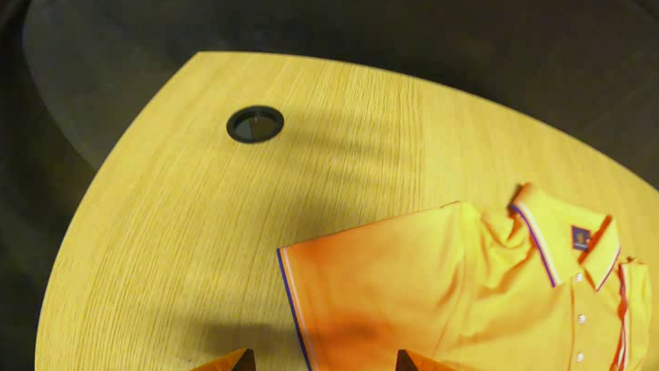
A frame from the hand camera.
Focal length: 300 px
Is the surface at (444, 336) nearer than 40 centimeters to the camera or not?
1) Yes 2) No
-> 1
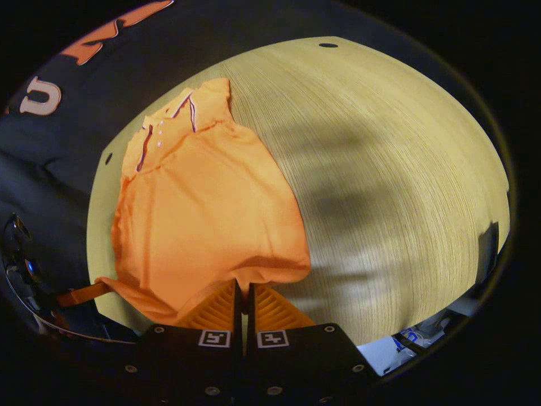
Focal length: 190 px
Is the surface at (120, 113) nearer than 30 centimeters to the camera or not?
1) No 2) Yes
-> 1
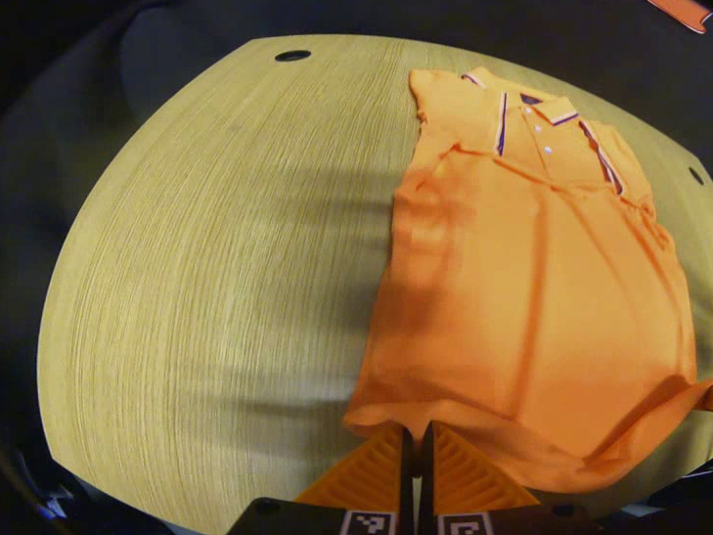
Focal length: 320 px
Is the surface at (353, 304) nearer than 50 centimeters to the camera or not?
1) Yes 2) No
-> 1
